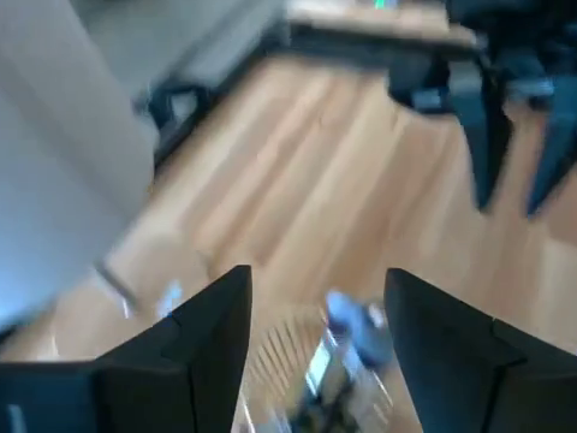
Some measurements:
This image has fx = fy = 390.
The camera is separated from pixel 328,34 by 592 mm.
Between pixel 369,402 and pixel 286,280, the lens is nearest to pixel 369,402.
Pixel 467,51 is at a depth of 516 mm.
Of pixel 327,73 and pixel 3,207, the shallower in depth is pixel 3,207.
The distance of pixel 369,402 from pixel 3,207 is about 197 mm.
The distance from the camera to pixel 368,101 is 504 mm.
